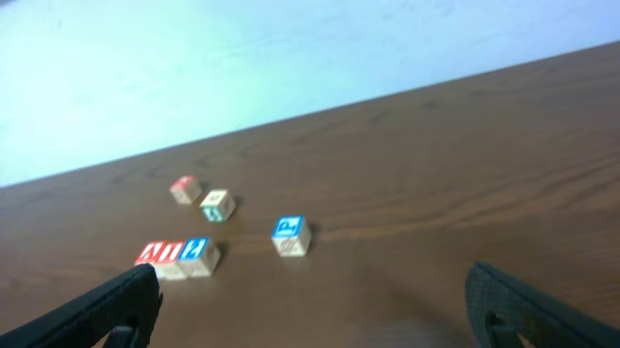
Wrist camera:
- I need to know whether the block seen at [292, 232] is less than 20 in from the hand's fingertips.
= Yes
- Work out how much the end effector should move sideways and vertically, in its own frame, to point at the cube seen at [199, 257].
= Left by 4.6 in / down by 5.9 in
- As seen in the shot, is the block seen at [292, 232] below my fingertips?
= No
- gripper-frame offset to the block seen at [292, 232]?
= Left by 0.7 in / down by 4.6 in / forward by 7.7 in
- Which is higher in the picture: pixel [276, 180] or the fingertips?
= Pixel [276, 180]
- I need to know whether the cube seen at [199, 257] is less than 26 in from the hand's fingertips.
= Yes
